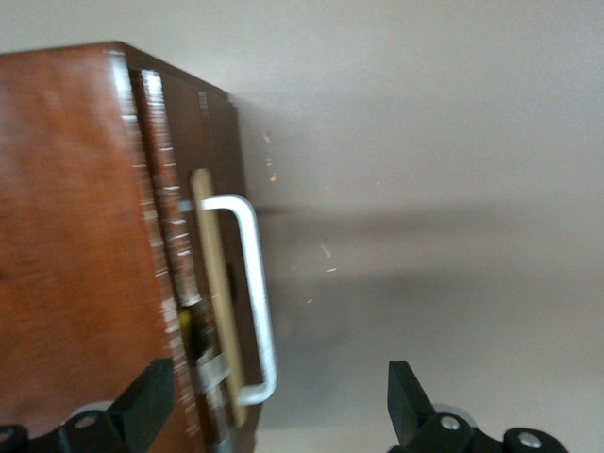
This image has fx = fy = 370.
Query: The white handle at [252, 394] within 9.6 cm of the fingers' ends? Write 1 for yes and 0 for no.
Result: 0
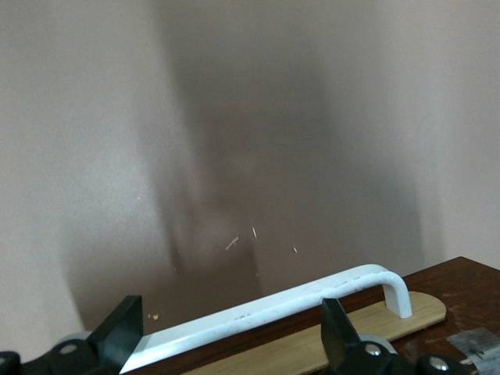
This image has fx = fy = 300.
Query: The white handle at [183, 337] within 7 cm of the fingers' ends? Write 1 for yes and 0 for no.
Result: 1
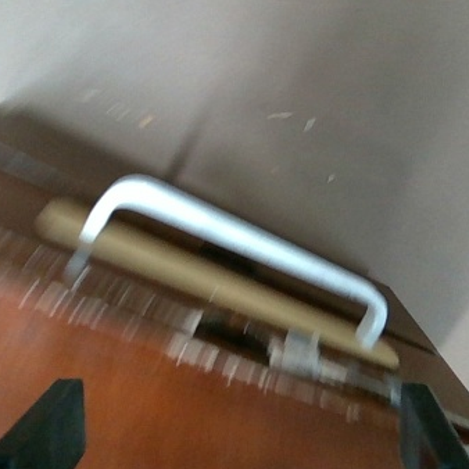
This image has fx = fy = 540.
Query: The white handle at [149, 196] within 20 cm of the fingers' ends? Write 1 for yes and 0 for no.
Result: 1
